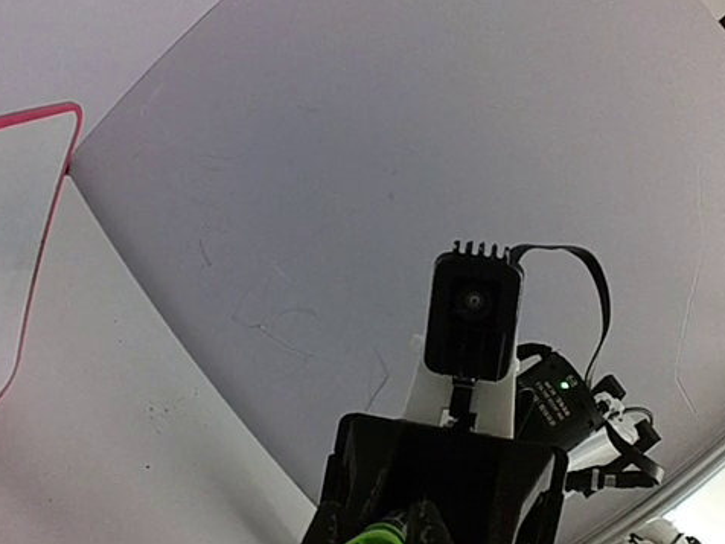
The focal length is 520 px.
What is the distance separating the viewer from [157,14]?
66.6cm

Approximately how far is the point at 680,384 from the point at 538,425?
54.9cm

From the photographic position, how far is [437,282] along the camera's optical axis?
0.207 meters

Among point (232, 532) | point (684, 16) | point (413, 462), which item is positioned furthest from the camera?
point (684, 16)

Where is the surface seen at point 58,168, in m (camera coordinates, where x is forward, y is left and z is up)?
(0.342, 0.231, 0.076)

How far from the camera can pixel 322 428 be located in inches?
30.29

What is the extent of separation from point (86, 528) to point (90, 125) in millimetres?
652

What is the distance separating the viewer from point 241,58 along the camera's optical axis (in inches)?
29.32

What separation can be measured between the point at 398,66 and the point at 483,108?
13.8cm

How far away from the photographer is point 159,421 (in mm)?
599

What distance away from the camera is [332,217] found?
0.741 metres

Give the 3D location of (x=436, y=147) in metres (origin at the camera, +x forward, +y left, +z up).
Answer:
(0.707, -0.103, 0.175)

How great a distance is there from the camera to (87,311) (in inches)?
24.22

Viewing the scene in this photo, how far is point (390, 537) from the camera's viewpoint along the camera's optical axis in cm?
7.6

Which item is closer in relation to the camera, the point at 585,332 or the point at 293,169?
the point at 585,332

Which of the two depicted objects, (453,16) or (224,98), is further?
(224,98)

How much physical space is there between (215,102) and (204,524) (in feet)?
1.966

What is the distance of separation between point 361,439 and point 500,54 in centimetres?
64.1

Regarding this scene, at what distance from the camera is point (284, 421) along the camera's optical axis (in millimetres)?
777

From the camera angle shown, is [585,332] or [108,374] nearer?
[108,374]

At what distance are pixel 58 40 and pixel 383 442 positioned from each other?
667 millimetres

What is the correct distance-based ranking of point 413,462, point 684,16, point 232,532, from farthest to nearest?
point 684,16 > point 232,532 > point 413,462

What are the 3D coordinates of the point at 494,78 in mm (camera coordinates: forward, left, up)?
(683, -186, 274)
